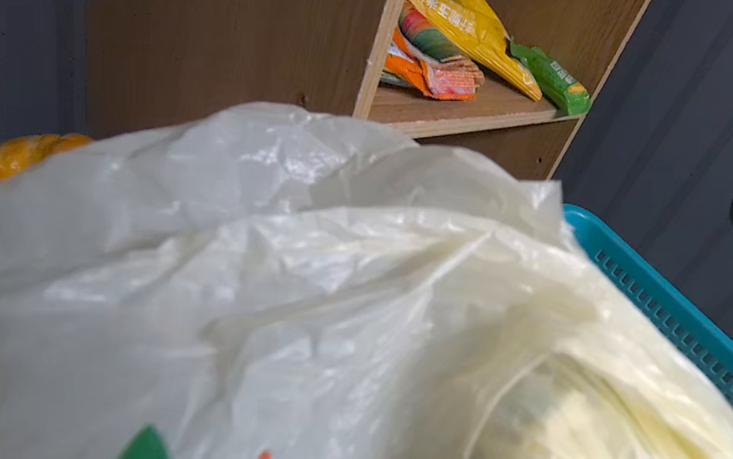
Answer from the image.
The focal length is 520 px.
Measured from the camera, point (342, 310) is 10 cm away.
Out of point (700, 72) and point (502, 73), closest to the camera is point (502, 73).
The distance of point (211, 169) from point (342, 310) is about 5 cm.
In this photo, of point (211, 169) and point (664, 378), the more distant one is point (211, 169).
